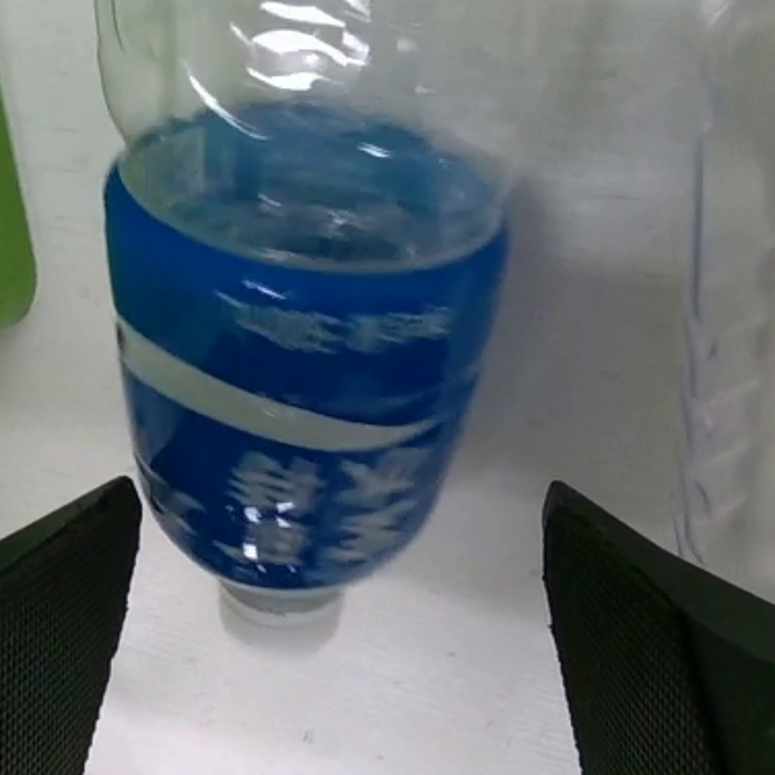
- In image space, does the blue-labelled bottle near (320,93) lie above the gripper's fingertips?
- Yes.
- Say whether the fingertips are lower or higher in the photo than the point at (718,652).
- The fingertips are higher in the photo.
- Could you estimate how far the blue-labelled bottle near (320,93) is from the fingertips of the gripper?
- Estimated at 3.1 in.
